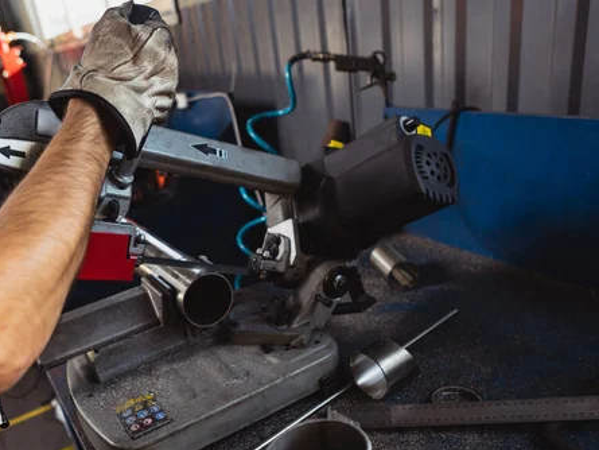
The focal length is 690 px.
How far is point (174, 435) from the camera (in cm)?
80.4
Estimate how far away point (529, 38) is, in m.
1.029
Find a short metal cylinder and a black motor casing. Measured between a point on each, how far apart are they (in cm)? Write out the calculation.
Short metal cylinder: at (189, 284), depth ≈ 89.4 cm
Black motor casing: at (373, 189), depth ≈ 81.7 cm
Gap across the image ≈ 25.0 cm
Depth gap = 89.4 - 81.7 = 7.7 cm
Total distance = √(gap across the image² + depth gap²) = √(25.0² + 7.7²) = 26.2 cm
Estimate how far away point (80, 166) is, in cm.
64.7
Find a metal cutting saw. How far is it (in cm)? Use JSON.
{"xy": [193, 307], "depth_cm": 90.7}
